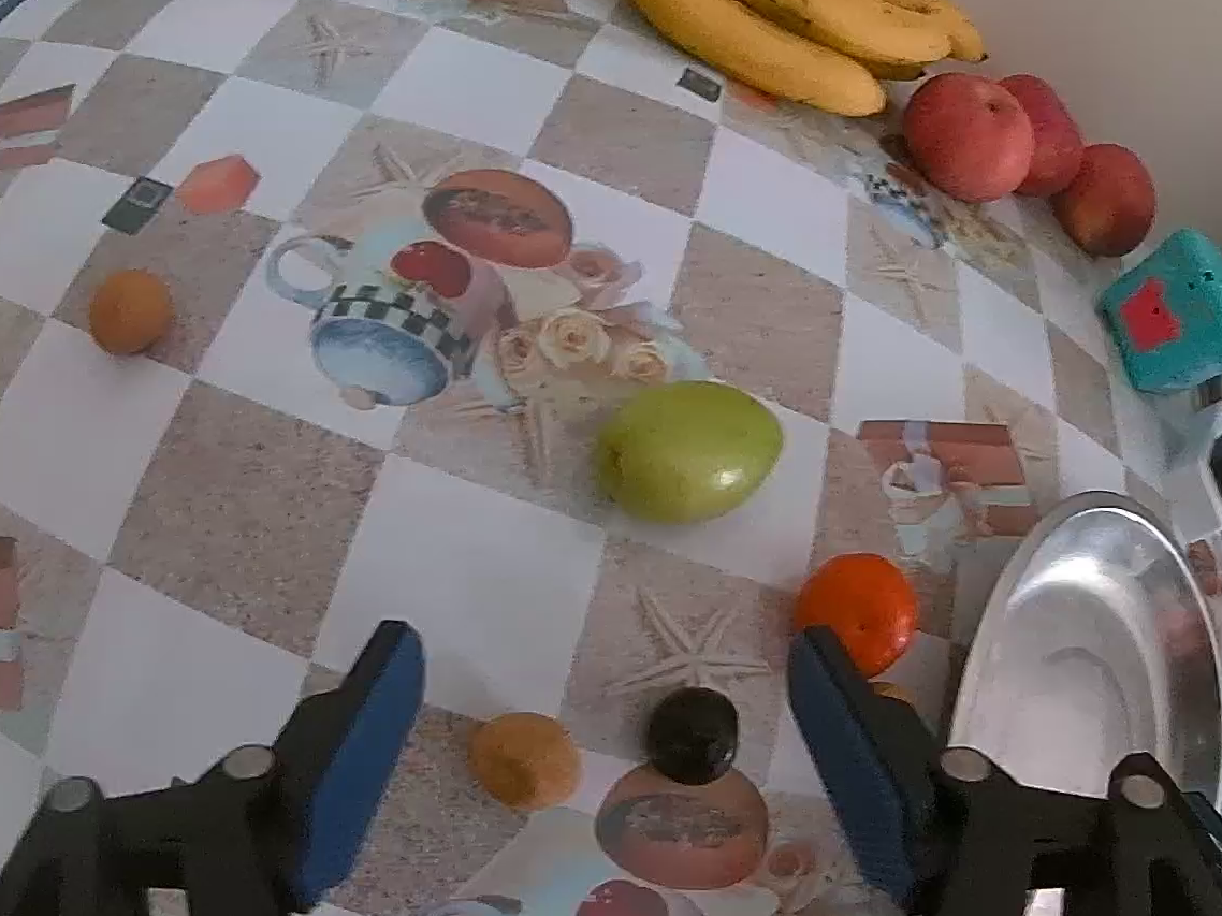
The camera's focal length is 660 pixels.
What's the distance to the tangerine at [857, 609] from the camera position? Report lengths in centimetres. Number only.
17.1
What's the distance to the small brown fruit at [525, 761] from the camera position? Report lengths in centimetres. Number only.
14.1
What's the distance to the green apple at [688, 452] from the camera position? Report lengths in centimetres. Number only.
16.7
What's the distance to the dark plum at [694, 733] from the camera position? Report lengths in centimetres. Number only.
15.5
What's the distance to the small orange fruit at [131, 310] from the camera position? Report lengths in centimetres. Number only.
15.2
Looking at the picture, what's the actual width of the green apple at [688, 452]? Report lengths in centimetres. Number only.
5.3
